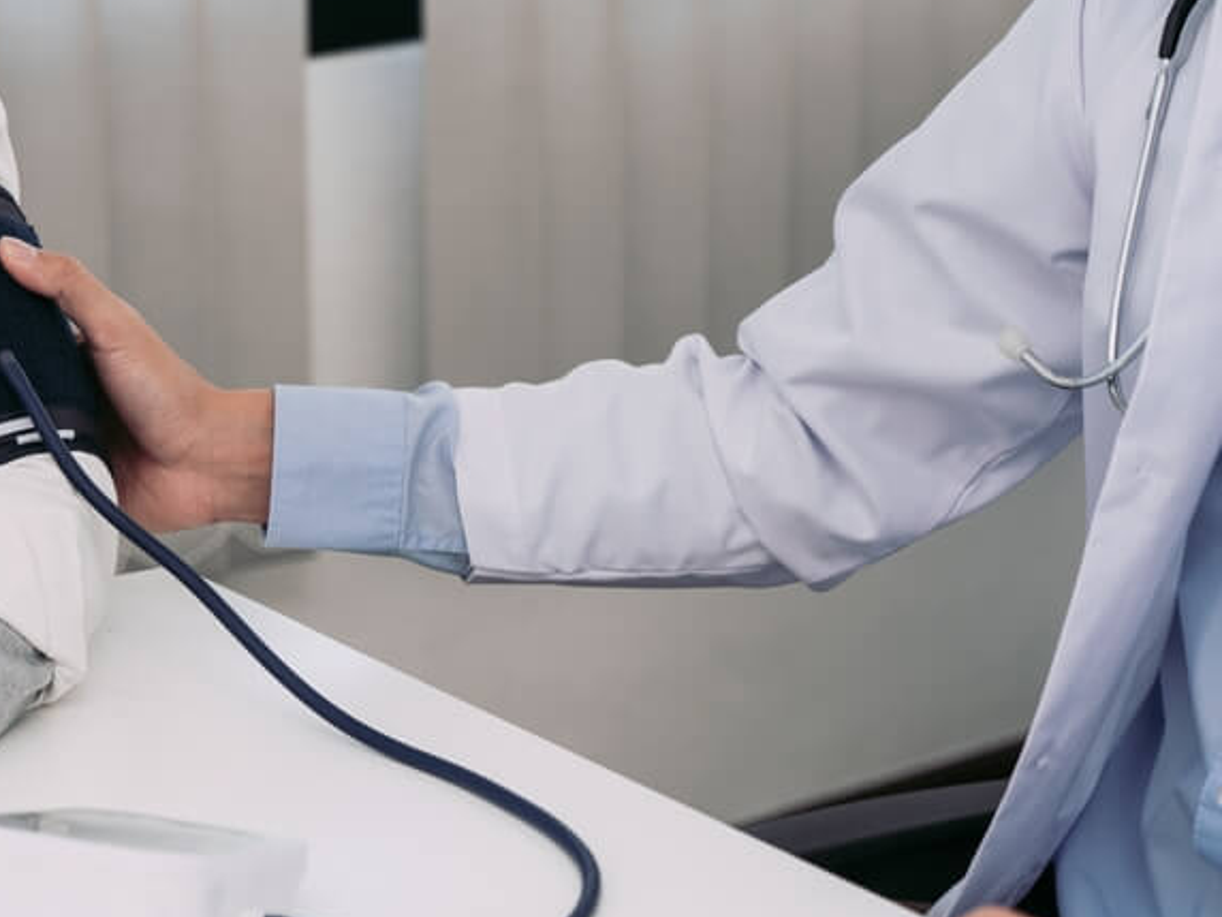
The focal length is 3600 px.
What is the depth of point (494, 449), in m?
1.612
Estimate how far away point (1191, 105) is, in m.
1.453
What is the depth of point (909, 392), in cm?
157.9
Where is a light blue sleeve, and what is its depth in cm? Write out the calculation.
Location: (368, 473)
Edge pixels: (274, 439), (458, 511)
Span in the image = √((458 - 274)² + (511 - 439)²) = 198 px
Physical span ≈ 8.9 cm
Distance = focal length · physical span / span in the image = 3600 · 8.9 / 198 = 161.8 cm
